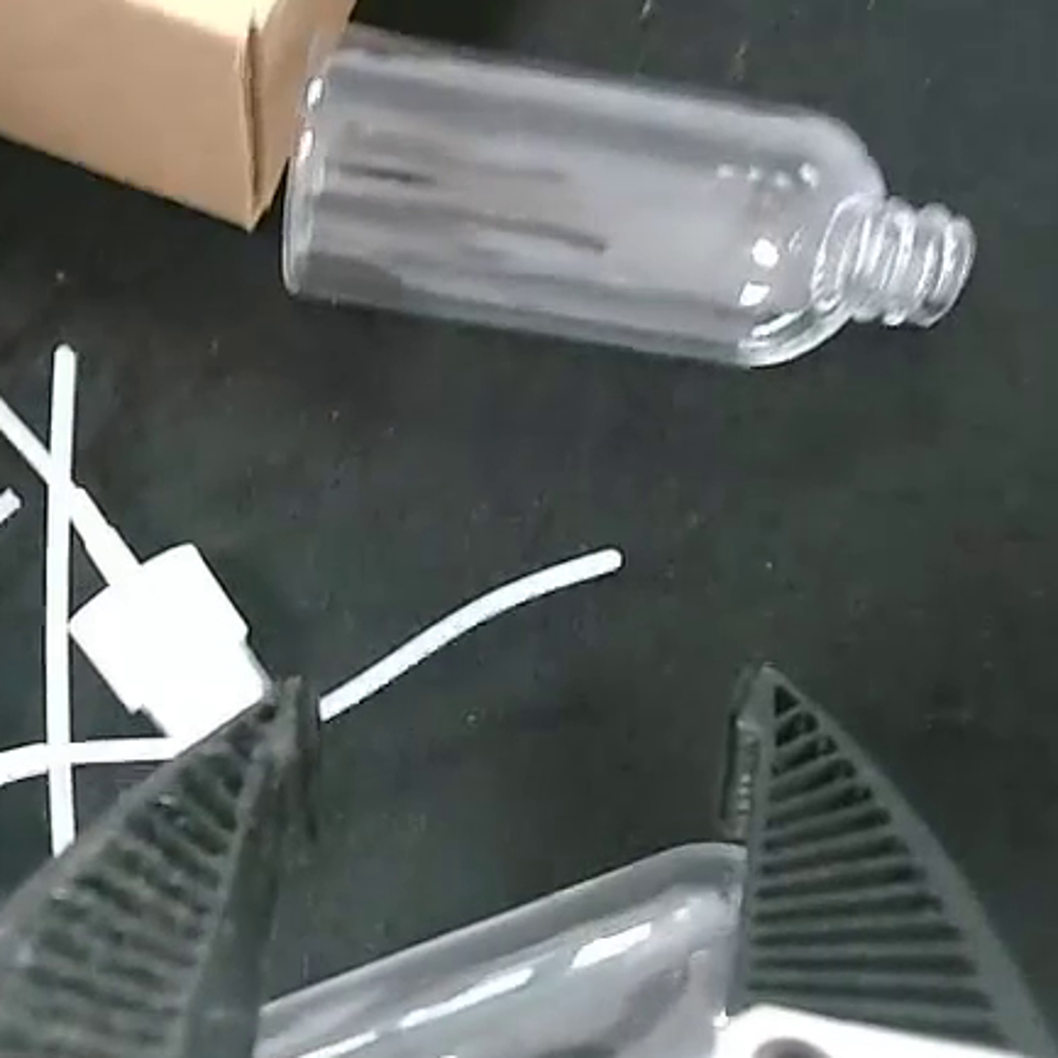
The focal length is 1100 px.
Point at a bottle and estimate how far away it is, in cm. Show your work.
Position in the image: (472, 189)
Endpoints: (296, 155), (964, 278)
Apparent size = √((964 − 296)² + (278 − 155)²) = 679 px
Physical size ≈ 11.1 cm
Distance from the camera = focal length × physical size / apparent size = 1100 × 11.1 / 679 = 18.0 cm
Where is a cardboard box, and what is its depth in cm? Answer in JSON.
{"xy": [169, 96], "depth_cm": 16.8}
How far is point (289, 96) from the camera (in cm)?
17.8
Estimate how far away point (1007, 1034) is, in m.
0.081
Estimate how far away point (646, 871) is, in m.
0.184
